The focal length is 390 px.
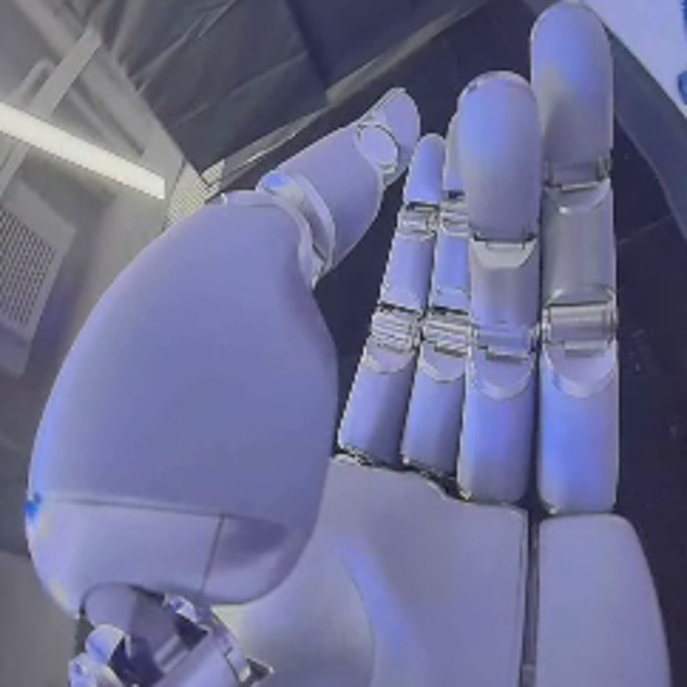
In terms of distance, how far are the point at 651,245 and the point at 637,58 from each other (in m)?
0.512

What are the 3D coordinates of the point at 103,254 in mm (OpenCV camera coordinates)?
(-1190, -312, 1656)

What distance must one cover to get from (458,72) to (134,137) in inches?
79.83

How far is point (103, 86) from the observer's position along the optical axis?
188.1 centimetres

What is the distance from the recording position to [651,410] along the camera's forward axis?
570mm

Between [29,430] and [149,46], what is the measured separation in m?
1.305

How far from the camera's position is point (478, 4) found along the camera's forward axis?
89.4 centimetres

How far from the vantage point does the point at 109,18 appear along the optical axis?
2.846 feet

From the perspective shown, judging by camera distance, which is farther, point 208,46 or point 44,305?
point 44,305

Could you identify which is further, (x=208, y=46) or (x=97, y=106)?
(x=97, y=106)

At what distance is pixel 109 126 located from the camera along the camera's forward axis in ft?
6.356

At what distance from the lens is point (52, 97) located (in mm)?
1369

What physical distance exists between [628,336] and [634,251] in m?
0.129

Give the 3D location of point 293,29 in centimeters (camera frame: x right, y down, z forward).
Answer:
(-14.2, -72.3, 94.4)

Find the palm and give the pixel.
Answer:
[489, 327]

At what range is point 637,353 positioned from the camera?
0.604 metres

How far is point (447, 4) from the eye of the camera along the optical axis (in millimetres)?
904
